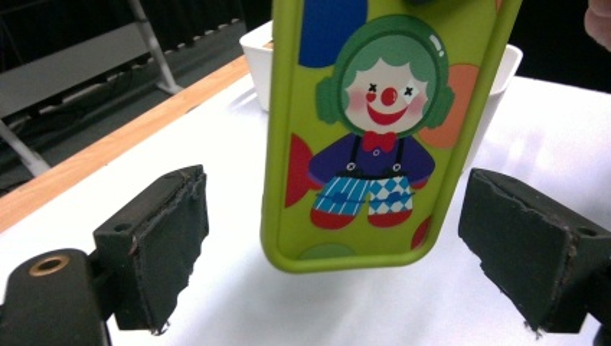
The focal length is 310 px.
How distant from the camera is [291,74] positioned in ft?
0.309

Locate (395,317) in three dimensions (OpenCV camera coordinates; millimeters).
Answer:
(63, 101, 217)

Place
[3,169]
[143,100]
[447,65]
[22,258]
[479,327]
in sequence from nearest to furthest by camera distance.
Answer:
[447,65], [479,327], [22,258], [3,169], [143,100]

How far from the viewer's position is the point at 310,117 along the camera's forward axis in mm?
101

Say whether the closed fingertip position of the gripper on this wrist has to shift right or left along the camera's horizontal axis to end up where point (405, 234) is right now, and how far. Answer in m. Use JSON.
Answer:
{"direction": "right", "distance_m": 0.032}

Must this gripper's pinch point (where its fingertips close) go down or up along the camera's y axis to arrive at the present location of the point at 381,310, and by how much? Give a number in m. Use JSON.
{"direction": "down", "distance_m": 0.090}

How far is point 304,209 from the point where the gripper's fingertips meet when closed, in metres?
0.011

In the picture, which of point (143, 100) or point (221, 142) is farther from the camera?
point (143, 100)

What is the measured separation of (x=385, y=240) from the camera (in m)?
0.128

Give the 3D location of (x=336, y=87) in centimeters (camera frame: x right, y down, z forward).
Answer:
(1.0, -2.7, 9.8)

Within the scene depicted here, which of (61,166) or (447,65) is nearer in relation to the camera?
(447,65)

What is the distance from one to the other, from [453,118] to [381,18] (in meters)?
0.045

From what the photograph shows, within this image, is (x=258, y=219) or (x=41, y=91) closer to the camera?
(x=258, y=219)

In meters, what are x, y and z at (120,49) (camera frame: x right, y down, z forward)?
(-0.912, -0.610, 1.529)

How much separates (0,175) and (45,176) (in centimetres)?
146.9

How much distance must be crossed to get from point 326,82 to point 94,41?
1.746m

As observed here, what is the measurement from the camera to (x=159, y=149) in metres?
0.385

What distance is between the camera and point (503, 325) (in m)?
0.207

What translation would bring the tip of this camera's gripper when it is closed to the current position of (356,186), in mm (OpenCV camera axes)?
(9, -3, 1)

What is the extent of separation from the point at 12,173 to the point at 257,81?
5.437 feet

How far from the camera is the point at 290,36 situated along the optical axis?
0.090m

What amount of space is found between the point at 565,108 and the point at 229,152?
15.55 inches

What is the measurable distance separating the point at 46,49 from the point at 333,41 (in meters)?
2.081

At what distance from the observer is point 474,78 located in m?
0.106

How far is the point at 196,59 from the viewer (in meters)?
2.128

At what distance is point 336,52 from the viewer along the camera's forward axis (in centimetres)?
9.4

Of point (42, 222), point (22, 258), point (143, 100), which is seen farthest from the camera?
point (143, 100)
